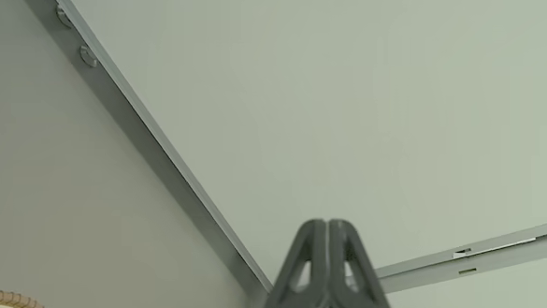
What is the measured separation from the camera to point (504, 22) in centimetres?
63.4

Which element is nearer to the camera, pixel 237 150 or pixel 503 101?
pixel 503 101

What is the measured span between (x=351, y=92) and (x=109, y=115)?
0.42m

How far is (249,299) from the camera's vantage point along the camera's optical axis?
40.07 inches

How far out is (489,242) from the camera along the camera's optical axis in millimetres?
832

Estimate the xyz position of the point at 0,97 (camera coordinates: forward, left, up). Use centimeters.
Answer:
(64.8, 36.4, 7.3)

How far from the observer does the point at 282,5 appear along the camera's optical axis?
674 mm

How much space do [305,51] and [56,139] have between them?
0.39 m

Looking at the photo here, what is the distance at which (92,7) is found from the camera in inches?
28.37

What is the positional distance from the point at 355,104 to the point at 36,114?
1.546 ft

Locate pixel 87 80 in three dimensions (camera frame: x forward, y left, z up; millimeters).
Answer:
(816, 312, 121)

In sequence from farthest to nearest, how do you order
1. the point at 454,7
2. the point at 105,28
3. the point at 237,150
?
the point at 237,150 → the point at 105,28 → the point at 454,7

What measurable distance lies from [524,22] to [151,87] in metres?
0.57

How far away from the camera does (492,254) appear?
2.789 feet

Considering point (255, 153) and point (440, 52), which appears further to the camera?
point (255, 153)

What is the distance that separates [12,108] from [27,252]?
20.3 centimetres

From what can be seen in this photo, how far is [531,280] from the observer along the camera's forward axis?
33.56 inches

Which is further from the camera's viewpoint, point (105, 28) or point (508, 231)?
point (508, 231)

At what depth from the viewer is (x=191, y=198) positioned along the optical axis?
963mm

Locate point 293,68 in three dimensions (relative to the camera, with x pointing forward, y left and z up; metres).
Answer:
(0.719, -0.031, 0.128)

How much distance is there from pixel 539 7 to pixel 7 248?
29.85 inches

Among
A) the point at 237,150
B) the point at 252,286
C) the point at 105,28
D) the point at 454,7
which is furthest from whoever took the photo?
the point at 252,286

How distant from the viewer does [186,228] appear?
2.970 ft
